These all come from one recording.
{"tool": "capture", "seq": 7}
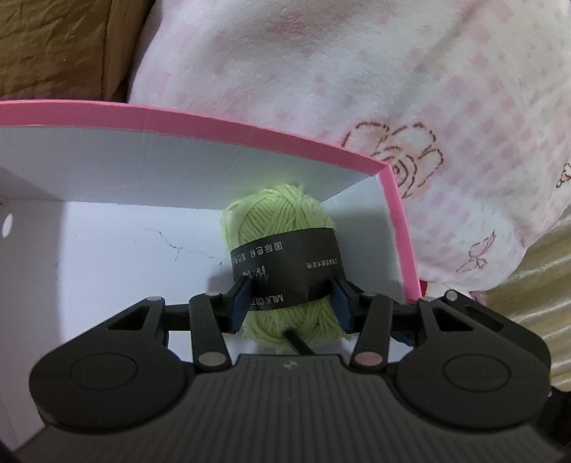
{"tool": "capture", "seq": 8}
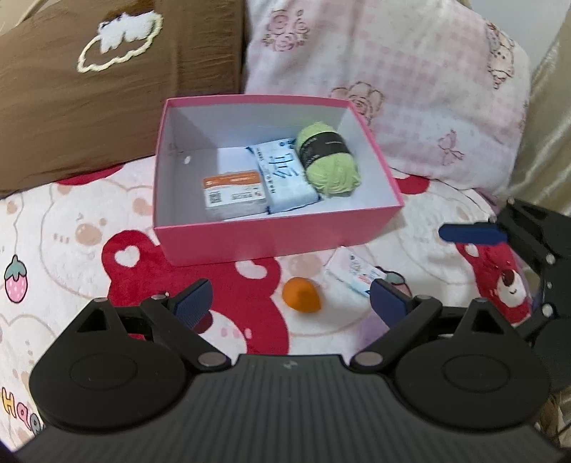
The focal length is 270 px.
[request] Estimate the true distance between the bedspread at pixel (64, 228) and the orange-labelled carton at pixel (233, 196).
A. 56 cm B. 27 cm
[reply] B
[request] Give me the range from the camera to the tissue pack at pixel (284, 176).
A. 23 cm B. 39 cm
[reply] B
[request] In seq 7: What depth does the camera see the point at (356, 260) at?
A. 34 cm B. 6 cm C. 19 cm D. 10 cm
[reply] C
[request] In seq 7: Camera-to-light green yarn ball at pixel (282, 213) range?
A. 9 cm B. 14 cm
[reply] B
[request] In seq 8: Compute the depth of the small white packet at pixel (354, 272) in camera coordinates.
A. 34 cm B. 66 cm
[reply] A
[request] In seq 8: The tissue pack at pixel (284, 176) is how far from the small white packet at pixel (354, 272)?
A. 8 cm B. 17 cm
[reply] B
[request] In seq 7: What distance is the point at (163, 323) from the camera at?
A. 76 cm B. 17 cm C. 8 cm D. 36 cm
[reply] C
